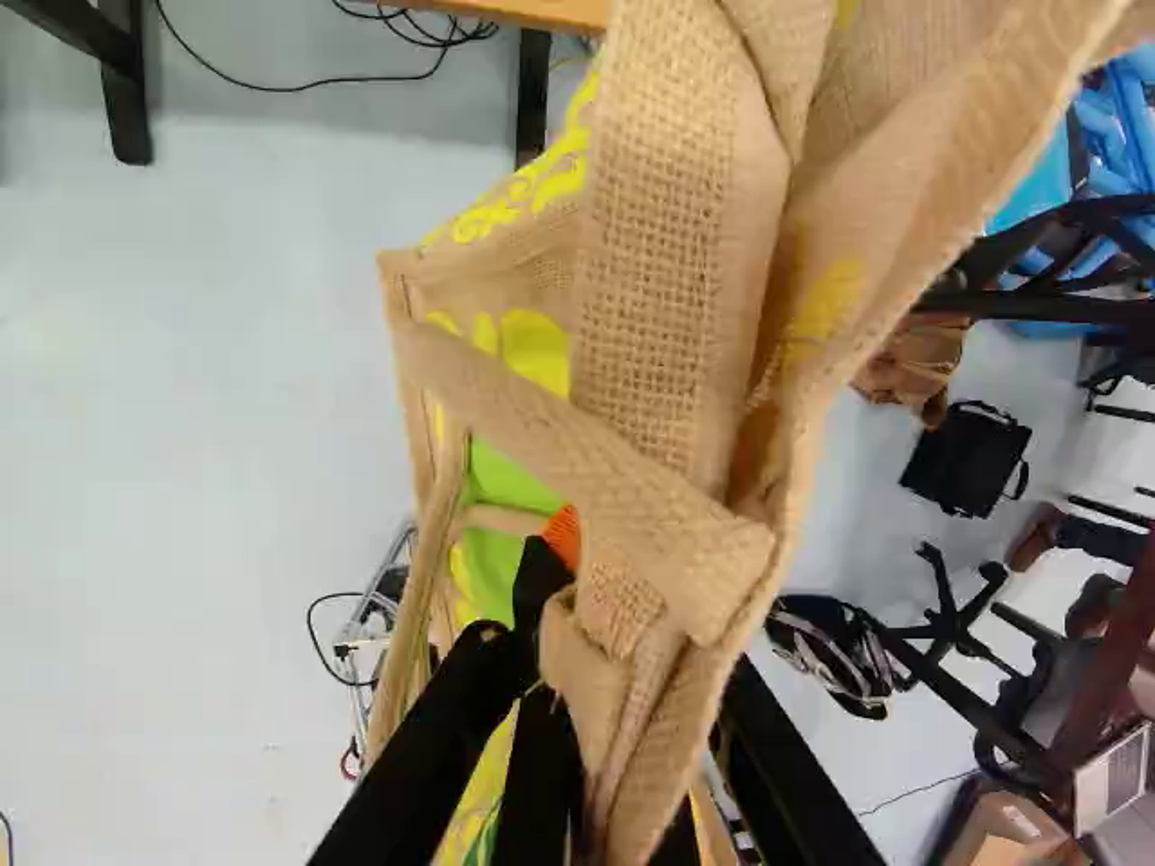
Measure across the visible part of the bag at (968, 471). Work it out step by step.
Actual size ≈ 35.9 cm
Edge pixels: (948, 514), (999, 410)
Size in pixels = √((999 − 948)² + (514 − 410)²) = 116 px
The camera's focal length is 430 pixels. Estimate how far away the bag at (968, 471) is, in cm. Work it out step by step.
Distance = focal length × actual size / size in pixels = 430 × 35.9 / 116 = 133.1 cm
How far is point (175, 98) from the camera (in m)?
0.893
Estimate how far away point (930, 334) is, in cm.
114.4
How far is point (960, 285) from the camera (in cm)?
87.4
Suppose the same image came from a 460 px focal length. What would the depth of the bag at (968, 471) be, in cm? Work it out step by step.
Distance = focal length × actual size / size in pixels = 460 × 35.9 / 116 = 142.4 cm
